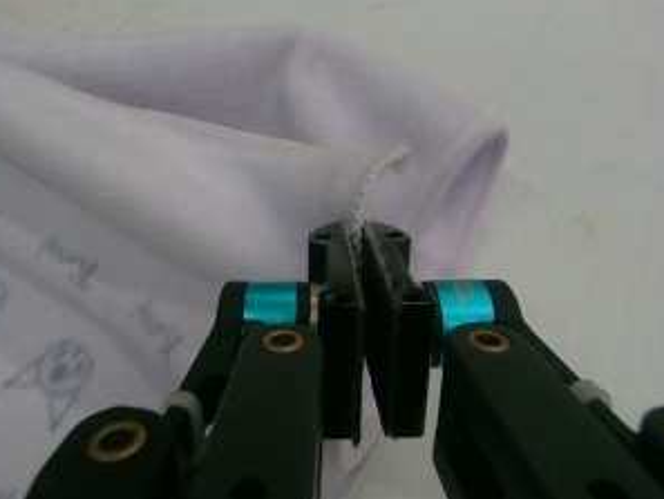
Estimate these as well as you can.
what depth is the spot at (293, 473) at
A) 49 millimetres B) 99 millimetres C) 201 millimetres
A) 49 millimetres
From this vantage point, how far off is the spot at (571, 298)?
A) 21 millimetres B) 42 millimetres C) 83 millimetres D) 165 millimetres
D) 165 millimetres
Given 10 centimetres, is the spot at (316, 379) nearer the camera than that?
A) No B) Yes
B) Yes
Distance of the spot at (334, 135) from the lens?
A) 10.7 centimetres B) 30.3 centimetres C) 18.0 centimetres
C) 18.0 centimetres
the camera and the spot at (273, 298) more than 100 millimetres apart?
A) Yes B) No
B) No
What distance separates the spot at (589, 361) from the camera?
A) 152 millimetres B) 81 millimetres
A) 152 millimetres
